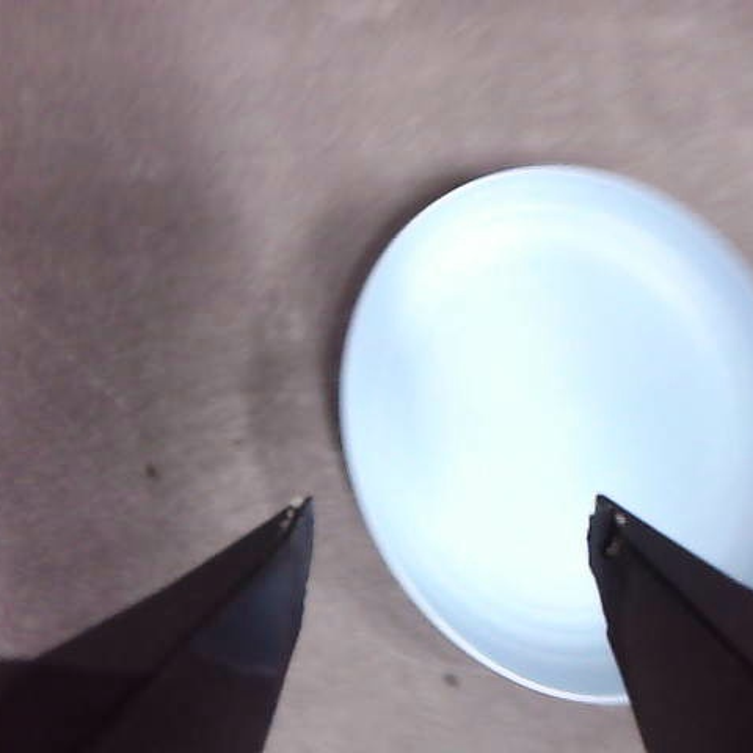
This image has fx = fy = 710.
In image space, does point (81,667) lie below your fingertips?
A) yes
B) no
A
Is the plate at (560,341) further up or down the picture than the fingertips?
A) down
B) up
B
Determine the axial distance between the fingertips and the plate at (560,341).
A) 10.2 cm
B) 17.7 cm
B
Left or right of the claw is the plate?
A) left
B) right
B
